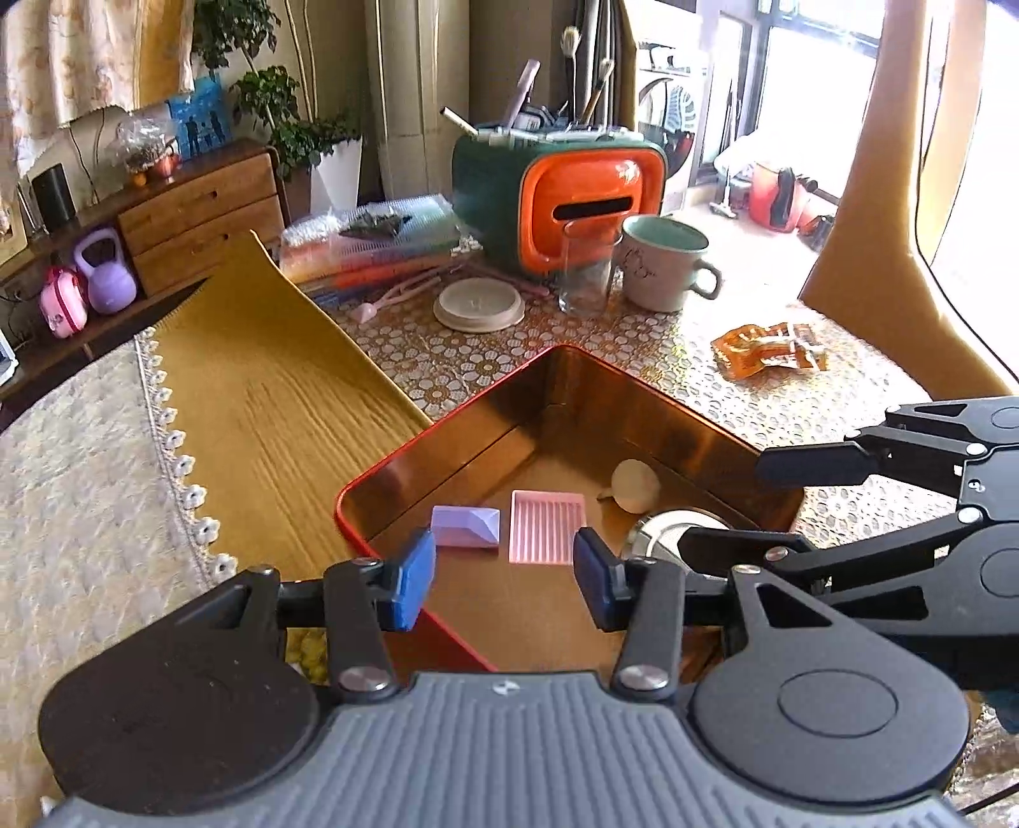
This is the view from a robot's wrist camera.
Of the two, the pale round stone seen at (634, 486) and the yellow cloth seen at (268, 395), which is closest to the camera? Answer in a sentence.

The pale round stone is the nearer one.

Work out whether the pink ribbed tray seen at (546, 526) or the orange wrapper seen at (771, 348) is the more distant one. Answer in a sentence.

My answer is the orange wrapper.

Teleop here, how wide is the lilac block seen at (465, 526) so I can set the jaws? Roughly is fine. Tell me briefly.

Around 23 mm across.

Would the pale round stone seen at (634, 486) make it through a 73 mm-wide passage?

yes

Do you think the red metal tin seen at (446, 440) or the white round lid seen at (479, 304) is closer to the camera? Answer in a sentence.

That's the red metal tin.

